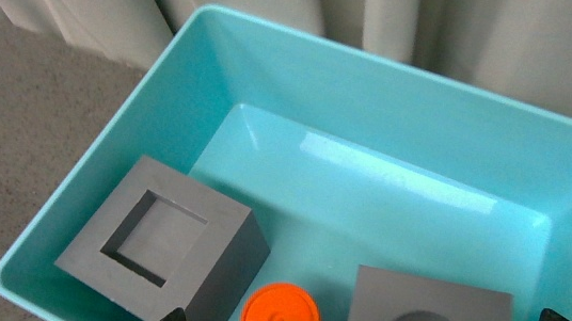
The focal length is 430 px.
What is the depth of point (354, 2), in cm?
28.3
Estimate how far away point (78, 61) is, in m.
0.436
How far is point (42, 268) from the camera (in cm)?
26.0
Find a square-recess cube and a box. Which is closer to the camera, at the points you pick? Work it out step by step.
Square-recess cube: at (167, 243), depth: about 27.6 cm
Box: at (368, 160), depth: about 37.1 cm
Compare the depths: 27.6 < 37.1
Closer: square-recess cube
